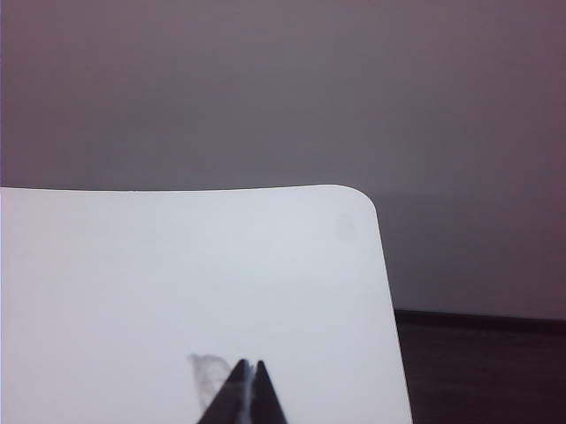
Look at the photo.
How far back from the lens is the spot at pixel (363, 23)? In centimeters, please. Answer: 63.4 centimeters.
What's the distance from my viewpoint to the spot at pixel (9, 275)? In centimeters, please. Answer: 37.8 centimeters.
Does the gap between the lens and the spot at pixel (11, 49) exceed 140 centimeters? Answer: No.
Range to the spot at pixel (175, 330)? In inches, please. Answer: 13.0 inches.
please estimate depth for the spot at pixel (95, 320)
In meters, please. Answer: 0.338 meters.
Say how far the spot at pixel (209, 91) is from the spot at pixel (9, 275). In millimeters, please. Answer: 468 millimeters.
